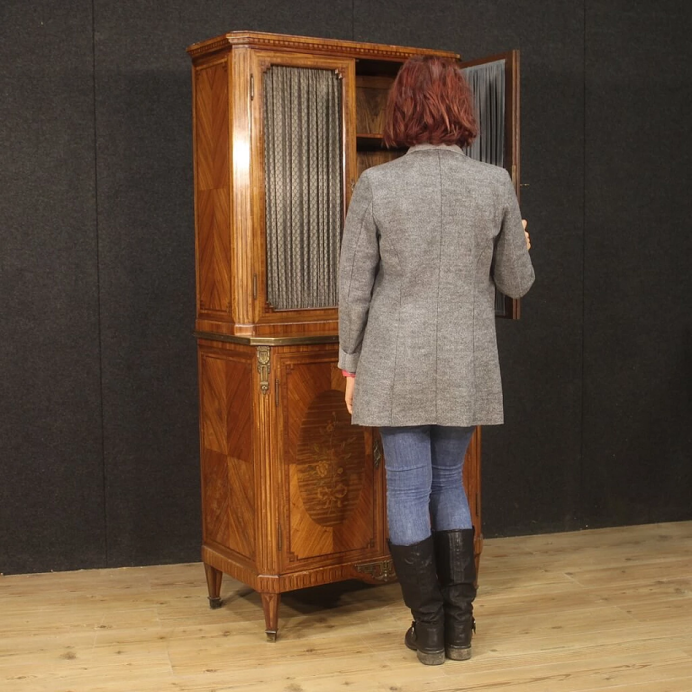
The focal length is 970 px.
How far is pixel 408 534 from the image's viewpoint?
2.92 metres

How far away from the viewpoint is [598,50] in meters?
4.46

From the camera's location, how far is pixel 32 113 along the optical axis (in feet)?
12.5

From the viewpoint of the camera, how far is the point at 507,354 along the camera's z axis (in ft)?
14.5

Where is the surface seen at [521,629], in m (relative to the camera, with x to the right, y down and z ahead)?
(0.60, 0.96, 3.30)

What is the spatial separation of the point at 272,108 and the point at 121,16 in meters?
1.04

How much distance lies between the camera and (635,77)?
178 inches

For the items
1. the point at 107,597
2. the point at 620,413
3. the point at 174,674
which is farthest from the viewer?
the point at 620,413

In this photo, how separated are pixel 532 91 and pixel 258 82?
169 centimetres

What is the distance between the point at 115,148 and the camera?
3885 millimetres

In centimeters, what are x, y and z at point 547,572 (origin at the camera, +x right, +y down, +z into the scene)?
(82, 92, 394)

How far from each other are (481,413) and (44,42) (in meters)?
2.28

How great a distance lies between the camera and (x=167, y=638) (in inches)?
128

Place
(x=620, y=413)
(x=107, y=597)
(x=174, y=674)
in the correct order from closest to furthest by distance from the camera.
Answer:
1. (x=174, y=674)
2. (x=107, y=597)
3. (x=620, y=413)

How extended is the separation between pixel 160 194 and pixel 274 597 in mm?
1704

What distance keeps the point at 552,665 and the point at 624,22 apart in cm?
297

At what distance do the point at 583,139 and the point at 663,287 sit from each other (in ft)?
2.67

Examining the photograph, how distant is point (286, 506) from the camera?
10.6 feet

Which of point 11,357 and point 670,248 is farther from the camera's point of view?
point 670,248

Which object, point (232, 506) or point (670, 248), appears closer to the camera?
point (232, 506)

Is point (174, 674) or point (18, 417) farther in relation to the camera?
point (18, 417)

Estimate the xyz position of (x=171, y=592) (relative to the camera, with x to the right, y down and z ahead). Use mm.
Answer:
(-667, 942, 3717)

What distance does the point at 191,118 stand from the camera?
3957mm
